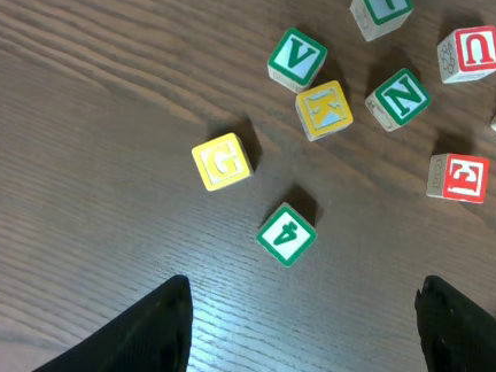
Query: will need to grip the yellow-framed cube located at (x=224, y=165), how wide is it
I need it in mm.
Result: Just about 32 mm.
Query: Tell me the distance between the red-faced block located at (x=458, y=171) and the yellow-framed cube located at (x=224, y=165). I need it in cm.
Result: Around 15.4 cm, point to point.
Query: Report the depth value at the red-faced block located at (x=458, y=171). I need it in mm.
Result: Around 247 mm.
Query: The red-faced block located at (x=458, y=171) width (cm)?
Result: 3.7 cm wide.
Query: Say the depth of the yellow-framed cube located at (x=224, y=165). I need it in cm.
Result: 24.0 cm.
